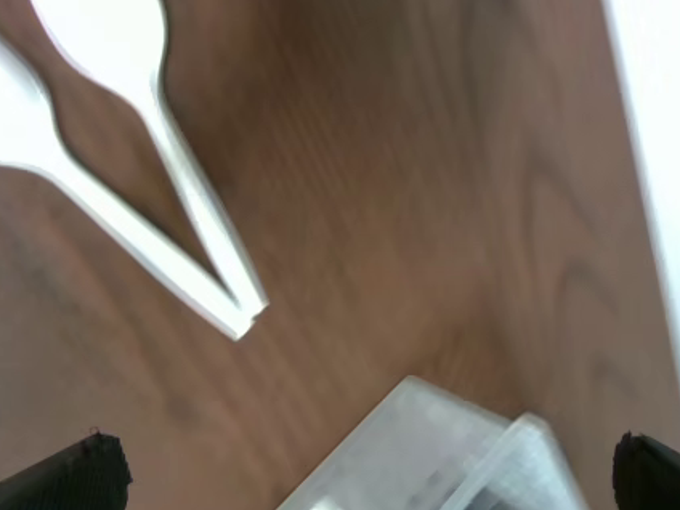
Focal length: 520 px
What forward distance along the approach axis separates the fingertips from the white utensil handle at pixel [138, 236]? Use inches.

approximately 4.8in

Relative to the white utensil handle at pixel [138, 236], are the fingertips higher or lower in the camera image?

lower

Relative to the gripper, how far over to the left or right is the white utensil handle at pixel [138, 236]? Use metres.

0.089m to the left

